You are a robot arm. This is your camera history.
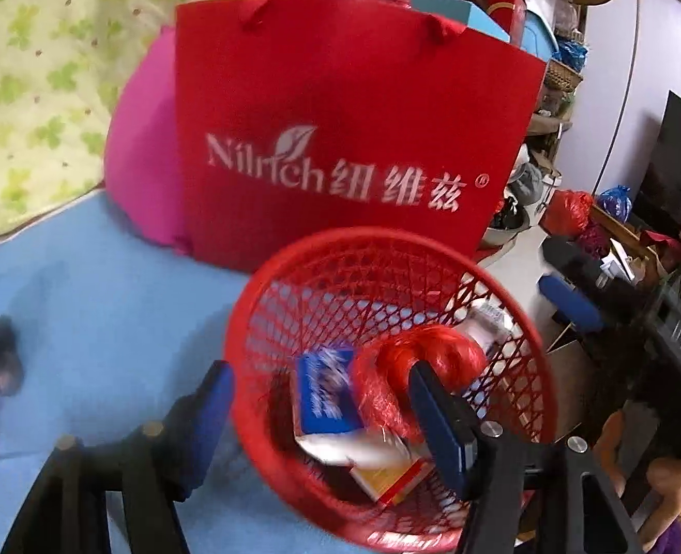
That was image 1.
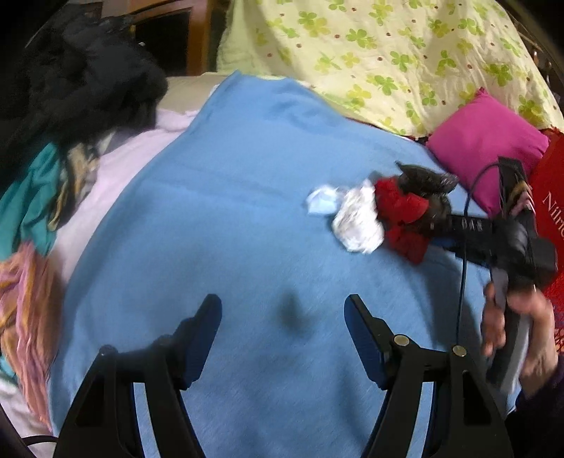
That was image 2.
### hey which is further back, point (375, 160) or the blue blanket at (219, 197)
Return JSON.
{"value": "point (375, 160)"}

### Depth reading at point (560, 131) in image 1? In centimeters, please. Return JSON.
{"value_cm": 123.5}

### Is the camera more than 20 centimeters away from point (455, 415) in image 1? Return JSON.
{"value": false}

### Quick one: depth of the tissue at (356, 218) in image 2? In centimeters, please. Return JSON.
{"value_cm": 22.1}

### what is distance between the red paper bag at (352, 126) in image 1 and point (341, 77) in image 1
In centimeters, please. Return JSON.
{"value_cm": 4.2}

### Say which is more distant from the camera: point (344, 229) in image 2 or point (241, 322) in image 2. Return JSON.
{"value": "point (344, 229) in image 2"}

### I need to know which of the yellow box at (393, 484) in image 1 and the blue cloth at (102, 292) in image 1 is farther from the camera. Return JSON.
{"value": "blue cloth"}

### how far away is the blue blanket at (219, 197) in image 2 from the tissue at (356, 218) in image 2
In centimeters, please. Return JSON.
{"value_cm": 15.8}

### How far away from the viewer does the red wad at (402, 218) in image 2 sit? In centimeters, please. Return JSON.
{"value_cm": 22.0}

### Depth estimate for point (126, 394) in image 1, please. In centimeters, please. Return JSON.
{"value_cm": 25.2}

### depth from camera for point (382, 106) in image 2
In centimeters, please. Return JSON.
{"value_cm": 63.5}

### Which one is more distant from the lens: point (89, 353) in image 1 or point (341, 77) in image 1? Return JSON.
{"value": "point (89, 353) in image 1"}

